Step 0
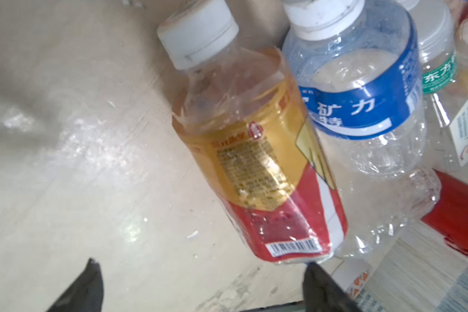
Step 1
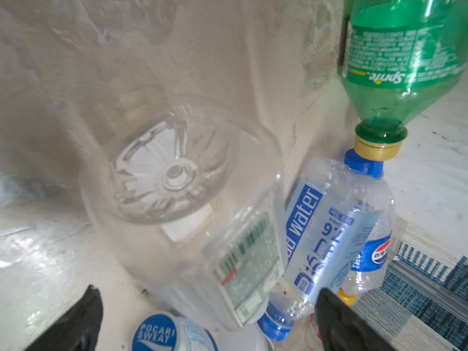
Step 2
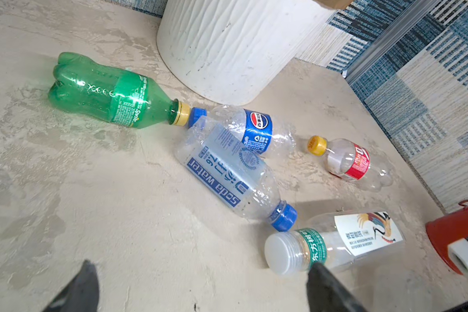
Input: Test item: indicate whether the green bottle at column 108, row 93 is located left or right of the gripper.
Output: Left for the green bottle at column 108, row 93.
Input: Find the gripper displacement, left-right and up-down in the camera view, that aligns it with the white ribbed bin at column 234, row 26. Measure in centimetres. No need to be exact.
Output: Slide 5 cm right and 2 cm up.
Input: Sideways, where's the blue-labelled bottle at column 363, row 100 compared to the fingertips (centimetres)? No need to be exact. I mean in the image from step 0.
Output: 8 cm right to line up with the blue-labelled bottle at column 363, row 100.
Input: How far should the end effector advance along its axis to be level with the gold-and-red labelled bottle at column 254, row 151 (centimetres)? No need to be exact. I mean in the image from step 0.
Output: 3 cm in the pointing direction.
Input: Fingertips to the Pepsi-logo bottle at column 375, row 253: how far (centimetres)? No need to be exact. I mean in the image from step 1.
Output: Something like 21 cm.
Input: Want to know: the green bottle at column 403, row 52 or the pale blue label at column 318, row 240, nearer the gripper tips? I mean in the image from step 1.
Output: Looks like the pale blue label.
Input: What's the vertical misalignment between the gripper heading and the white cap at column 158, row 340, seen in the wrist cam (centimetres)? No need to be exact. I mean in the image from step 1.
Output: Should be 4 cm down.
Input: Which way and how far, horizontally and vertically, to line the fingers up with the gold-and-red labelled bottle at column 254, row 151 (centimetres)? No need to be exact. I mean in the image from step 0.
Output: Go 2 cm right and 3 cm up.
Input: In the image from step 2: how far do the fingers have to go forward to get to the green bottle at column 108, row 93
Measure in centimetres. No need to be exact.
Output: Around 22 cm to go.
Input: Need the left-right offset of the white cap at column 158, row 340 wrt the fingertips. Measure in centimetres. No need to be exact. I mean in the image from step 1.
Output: Roughly 3 cm left.
